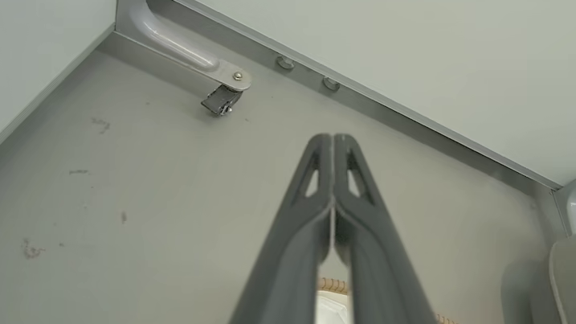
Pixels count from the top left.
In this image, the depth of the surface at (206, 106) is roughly 585 millimeters.
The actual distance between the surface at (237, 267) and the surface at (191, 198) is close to 112 millimeters.
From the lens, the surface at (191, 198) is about 556 millimeters away.
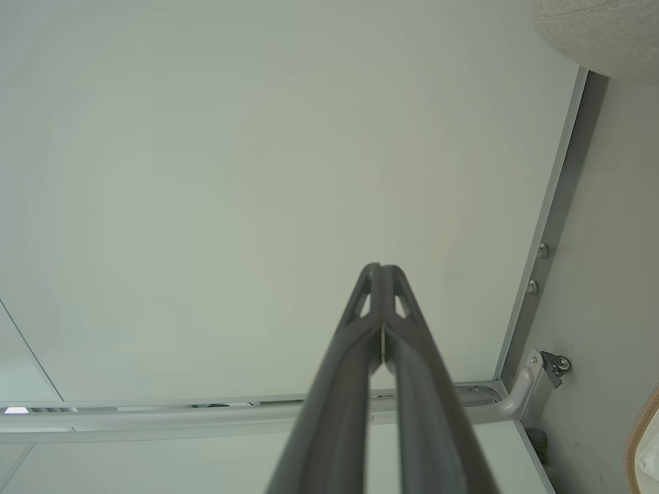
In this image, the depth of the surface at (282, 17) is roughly 516 millimeters.
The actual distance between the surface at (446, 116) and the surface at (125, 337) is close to 817 millimeters.
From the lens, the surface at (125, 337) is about 798 millimeters away.
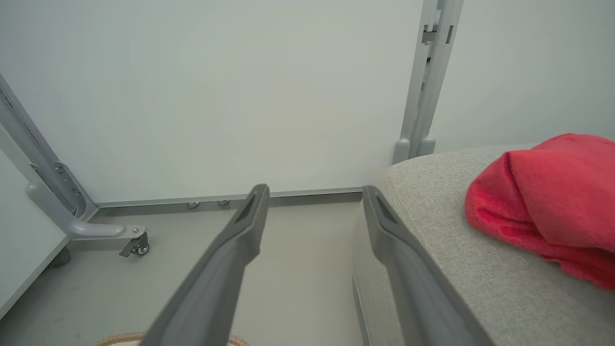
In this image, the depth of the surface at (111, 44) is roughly 472 millimeters.
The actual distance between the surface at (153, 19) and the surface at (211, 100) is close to 184 millimeters.
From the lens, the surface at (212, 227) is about 719 millimeters away.
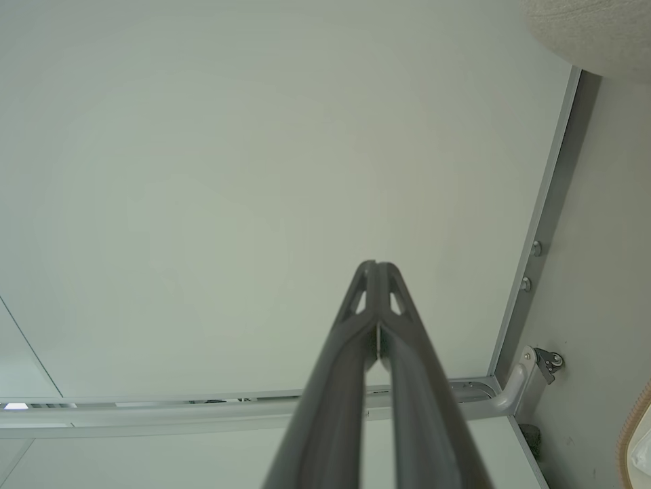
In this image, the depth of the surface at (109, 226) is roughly 671 millimeters.
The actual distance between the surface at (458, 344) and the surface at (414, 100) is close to 604 millimeters.
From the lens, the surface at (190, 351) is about 821 millimeters away.
